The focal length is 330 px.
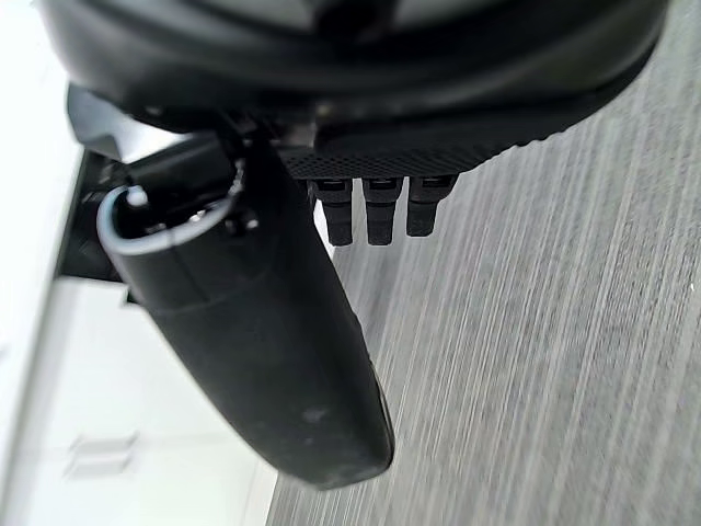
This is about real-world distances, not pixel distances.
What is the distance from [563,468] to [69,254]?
1.102 meters

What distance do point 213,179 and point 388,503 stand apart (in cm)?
100.1

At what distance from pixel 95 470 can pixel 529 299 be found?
109.7cm

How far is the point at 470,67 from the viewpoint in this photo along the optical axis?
45 mm

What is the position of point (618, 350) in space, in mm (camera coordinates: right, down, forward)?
(446, 137, 562)

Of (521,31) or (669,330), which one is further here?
(669,330)

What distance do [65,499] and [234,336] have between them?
3.696 feet

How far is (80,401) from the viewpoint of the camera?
0.797 metres

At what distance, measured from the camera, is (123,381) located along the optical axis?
85.0 cm

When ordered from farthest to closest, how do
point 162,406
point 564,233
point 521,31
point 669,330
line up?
point 162,406, point 564,233, point 669,330, point 521,31

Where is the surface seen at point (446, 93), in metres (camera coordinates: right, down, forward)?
(0.013, -0.025, 0.048)

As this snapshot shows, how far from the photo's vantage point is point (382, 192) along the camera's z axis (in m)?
0.143

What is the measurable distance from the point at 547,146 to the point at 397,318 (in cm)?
55.4

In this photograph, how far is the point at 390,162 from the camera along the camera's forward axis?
0.085 meters

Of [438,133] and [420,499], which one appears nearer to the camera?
[438,133]

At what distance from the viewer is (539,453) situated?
61.6 centimetres

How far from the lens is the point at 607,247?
1.982ft

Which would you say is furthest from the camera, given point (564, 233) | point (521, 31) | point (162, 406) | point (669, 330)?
point (162, 406)

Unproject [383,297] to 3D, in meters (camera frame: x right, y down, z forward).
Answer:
(0.089, 0.088, 1.008)

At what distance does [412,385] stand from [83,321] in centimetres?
81.0

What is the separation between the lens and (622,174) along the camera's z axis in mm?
609

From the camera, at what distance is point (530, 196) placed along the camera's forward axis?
731mm

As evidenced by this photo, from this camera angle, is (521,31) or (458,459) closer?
(521,31)
